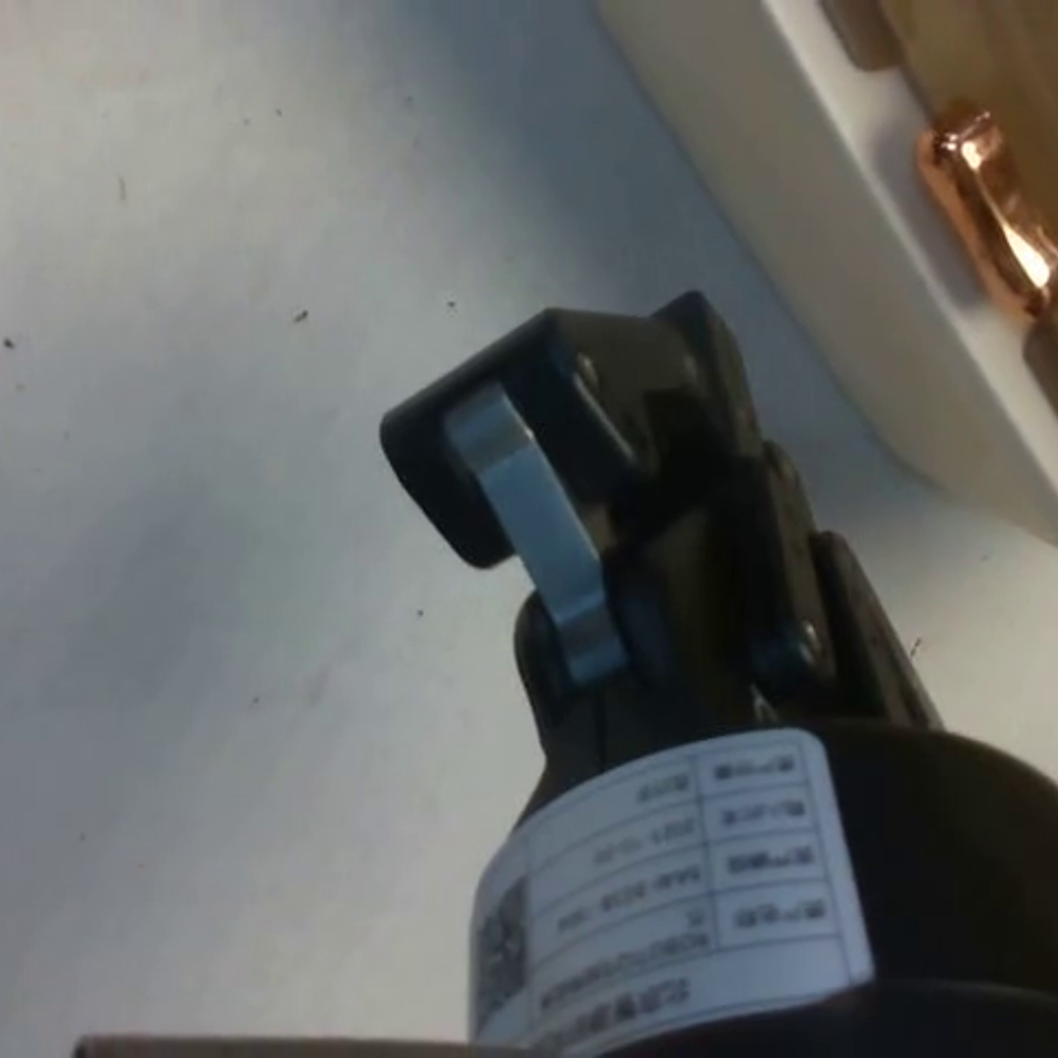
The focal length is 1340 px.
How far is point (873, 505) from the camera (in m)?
0.426
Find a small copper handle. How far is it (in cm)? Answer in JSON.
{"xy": [964, 155], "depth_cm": 23.3}
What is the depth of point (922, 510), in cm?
43.2
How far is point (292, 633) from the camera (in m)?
0.382
